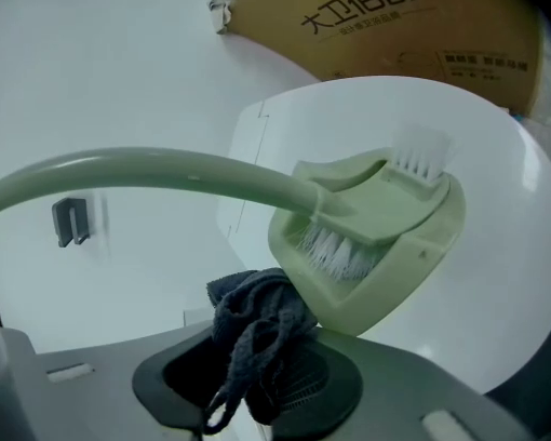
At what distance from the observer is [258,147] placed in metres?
0.377

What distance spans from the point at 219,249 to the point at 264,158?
573 millimetres

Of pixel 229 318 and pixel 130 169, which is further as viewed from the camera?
pixel 229 318

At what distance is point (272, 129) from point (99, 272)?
0.928 meters

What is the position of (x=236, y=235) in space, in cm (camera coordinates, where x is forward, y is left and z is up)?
(44.1, 10.9, -4.0)

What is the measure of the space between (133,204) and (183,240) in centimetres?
26.5

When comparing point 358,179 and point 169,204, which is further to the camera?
point 169,204

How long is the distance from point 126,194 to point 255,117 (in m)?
0.531

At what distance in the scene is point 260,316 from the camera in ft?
0.258

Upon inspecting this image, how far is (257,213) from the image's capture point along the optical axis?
36.0 cm

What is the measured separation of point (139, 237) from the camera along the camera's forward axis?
54.2 centimetres

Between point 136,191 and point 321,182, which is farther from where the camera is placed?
point 136,191

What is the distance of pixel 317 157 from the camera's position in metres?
0.241

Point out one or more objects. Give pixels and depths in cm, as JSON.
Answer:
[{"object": "dark grey cloth", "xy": [255, 335], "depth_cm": 6.8}]

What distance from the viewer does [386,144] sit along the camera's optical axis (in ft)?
0.532

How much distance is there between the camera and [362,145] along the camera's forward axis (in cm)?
18.5

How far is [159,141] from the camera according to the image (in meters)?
0.462

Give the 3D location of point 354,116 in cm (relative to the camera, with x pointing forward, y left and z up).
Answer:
(19.2, -10.6, 13.6)
